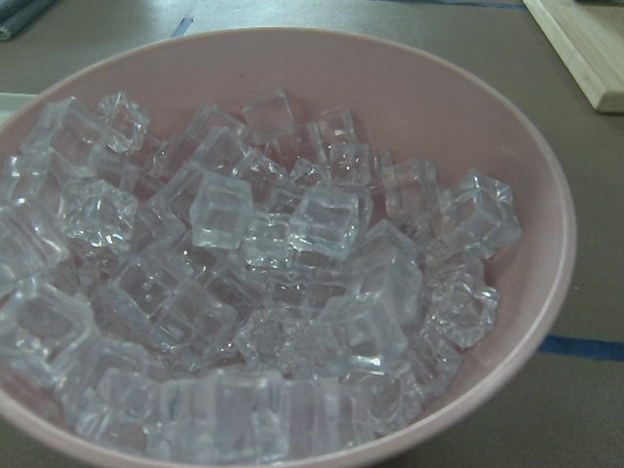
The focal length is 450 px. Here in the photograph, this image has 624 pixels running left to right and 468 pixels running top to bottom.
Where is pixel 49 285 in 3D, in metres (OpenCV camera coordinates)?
(-0.082, 0.015, 0.141)

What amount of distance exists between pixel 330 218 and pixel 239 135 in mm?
70

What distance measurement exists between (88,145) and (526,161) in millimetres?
173

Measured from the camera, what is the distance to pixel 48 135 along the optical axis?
173 mm

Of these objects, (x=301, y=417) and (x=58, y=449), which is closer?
(x=58, y=449)

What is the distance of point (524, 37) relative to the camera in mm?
425

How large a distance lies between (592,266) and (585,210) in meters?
0.045

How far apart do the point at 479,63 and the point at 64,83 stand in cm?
33.0

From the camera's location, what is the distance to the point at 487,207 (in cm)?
17.0

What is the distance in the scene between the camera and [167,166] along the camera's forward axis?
0.213 m

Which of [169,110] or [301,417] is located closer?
[301,417]

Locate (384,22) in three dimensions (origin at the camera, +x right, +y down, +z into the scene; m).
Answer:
(0.071, -0.210, 0.446)

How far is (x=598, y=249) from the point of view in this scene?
254 millimetres

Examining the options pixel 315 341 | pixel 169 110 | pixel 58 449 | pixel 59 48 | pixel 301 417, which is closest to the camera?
pixel 58 449

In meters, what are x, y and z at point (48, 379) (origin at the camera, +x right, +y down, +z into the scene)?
(-0.070, 0.038, 0.119)

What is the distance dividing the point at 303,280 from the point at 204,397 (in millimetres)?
84

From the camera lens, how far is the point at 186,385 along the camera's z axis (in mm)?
119

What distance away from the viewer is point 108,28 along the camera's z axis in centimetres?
44.0

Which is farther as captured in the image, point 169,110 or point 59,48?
point 59,48

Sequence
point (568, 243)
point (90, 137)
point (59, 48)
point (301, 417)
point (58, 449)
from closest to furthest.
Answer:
1. point (58, 449)
2. point (301, 417)
3. point (568, 243)
4. point (90, 137)
5. point (59, 48)

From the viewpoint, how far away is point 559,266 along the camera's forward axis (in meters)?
0.134

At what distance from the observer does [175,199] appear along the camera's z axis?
0.196m

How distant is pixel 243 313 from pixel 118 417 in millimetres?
80
